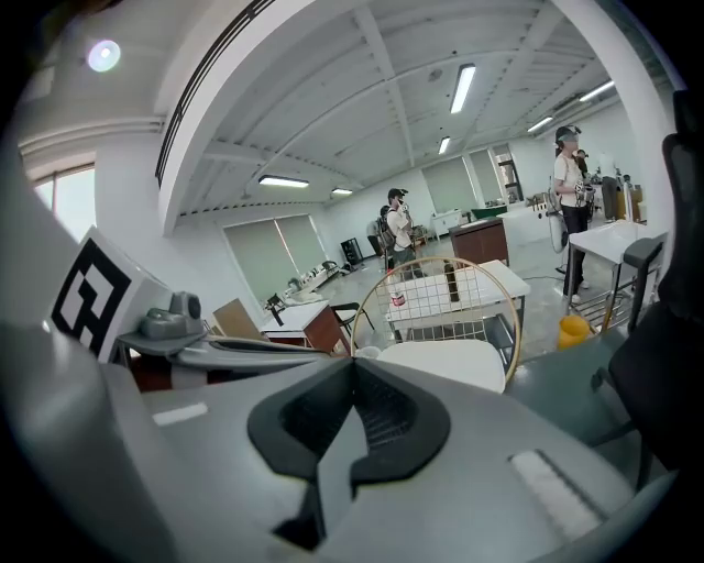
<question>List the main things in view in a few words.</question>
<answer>Gripper, wire-backed chair, desks, office chair, yellow bucket, people, ceiling lights</answer>
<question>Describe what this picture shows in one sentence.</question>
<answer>A fisheye view past a gripper's dark fingers shows a bright white room with desks, chairs and people wearing caps standing in the background.</answer>
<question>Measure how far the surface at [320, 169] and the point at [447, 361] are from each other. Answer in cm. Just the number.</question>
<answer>393</answer>
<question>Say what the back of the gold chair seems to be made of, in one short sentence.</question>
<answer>It seems to be made of metal wire.</answer>
